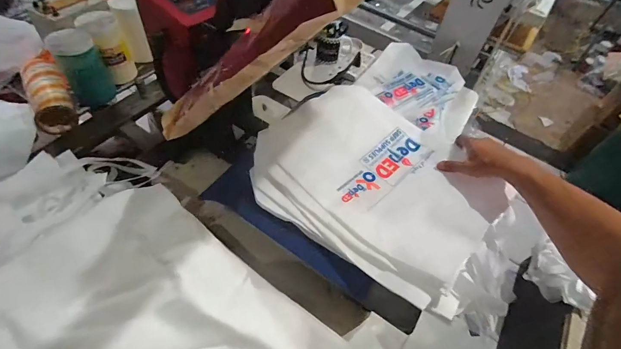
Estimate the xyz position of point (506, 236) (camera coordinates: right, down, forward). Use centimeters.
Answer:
(33.2, 10.4, 55.1)

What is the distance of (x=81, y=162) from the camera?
716mm

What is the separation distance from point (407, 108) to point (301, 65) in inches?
14.37

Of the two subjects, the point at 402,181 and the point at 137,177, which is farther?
the point at 137,177

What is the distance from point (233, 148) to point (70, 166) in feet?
1.110

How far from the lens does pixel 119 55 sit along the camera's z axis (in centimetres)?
86.5

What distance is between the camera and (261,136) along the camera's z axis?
62.7 cm

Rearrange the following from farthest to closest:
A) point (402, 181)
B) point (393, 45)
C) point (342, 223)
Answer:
point (393, 45)
point (402, 181)
point (342, 223)

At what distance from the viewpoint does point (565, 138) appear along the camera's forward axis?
2059 mm

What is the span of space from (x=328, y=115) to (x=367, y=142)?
0.098 metres

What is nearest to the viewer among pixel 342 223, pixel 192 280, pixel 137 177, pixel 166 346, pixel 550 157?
pixel 166 346

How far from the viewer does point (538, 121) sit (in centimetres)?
220.9

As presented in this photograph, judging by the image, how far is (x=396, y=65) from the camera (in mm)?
1055

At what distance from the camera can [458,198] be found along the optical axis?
1.872 ft

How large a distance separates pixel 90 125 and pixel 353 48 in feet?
2.618

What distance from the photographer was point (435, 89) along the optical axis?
3.260 ft

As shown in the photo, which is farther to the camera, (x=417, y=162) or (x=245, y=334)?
(x=417, y=162)

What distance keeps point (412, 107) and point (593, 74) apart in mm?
2089

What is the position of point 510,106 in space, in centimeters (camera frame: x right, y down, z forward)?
(133.3, -45.1, 215.4)

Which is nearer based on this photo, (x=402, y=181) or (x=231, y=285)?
(x=231, y=285)

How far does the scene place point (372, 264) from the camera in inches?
19.97

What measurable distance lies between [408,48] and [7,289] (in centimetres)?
111.8

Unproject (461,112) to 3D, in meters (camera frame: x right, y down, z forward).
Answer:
(0.435, -0.180, 0.930)
